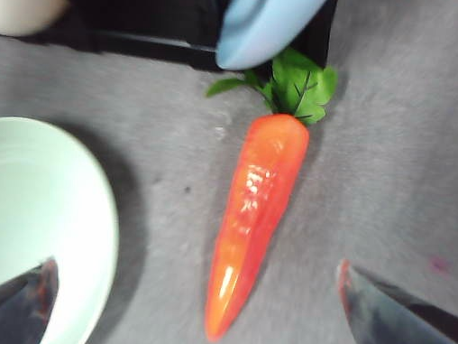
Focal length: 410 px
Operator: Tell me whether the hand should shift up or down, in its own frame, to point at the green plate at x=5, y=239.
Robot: Down.
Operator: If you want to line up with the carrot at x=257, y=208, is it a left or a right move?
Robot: Right.
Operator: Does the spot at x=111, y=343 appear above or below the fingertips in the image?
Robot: Below.
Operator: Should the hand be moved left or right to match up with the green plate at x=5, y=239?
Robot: Left.
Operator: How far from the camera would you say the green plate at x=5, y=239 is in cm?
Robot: 30.0 centimeters.
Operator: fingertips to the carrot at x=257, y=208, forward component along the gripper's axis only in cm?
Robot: 10.5 centimeters.
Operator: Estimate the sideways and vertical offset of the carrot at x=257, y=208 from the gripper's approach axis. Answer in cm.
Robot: 3.4 centimeters to the right, 2.3 centimeters down.
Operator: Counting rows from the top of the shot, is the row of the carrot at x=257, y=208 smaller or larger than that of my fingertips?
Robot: Smaller.
